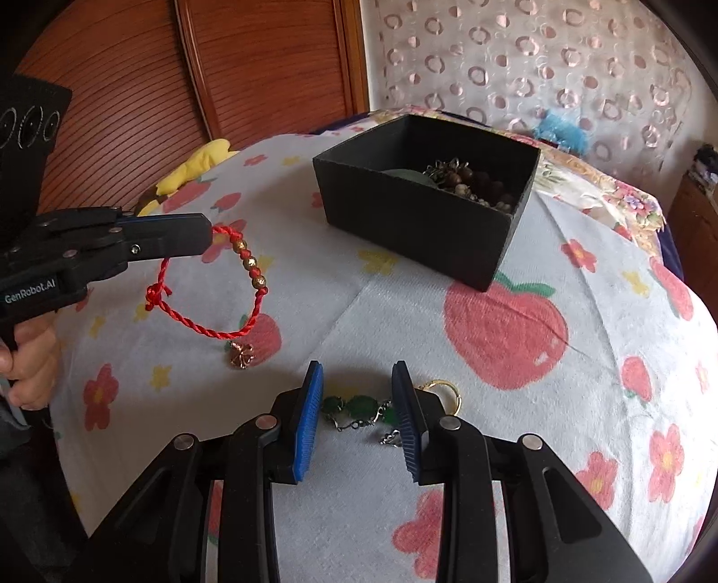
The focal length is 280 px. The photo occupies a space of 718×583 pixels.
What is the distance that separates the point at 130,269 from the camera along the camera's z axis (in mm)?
213

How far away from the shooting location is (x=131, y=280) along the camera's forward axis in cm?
20.1

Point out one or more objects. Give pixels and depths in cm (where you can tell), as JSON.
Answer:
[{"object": "yellow soft toy", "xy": [197, 165], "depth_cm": 48.2}, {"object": "green stone chain", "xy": [354, 411]}, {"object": "gold ring", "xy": [444, 395]}, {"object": "small metal charm", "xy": [242, 354], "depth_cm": 14.1}, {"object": "red cord bracelet", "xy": [210, 287]}, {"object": "flowered cloth", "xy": [515, 403], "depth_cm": 11.1}]

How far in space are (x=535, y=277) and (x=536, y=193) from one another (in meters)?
0.120

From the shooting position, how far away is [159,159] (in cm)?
58.9

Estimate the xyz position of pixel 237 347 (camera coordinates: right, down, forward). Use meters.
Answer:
(-0.068, 0.025, 0.144)

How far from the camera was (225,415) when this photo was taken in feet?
0.402

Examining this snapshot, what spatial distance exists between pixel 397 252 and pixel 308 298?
0.211 feet

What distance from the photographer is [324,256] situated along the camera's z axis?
0.601ft

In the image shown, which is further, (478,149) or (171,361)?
(478,149)

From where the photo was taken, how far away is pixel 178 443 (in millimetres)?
61

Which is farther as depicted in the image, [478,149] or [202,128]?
[202,128]

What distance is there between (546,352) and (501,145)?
6.43 inches

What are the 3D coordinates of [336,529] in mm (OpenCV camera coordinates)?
(-9, 96, 87)

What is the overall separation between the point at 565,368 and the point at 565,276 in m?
0.073

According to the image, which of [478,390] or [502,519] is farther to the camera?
[478,390]

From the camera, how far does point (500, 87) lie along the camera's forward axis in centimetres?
121.7

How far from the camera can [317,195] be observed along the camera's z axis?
23.4 centimetres
